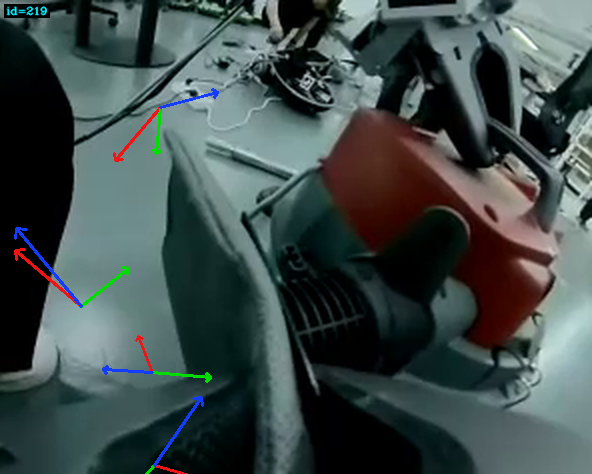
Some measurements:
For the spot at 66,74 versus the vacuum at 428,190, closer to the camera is the vacuum at 428,190.
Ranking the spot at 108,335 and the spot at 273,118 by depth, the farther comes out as the spot at 273,118.
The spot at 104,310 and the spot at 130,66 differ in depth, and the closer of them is the spot at 104,310.
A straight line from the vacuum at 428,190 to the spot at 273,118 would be 1231 mm long.
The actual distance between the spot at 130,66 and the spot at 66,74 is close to 333 mm.
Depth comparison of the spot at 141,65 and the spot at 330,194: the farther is the spot at 141,65.
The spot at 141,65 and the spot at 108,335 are 1381 mm apart.
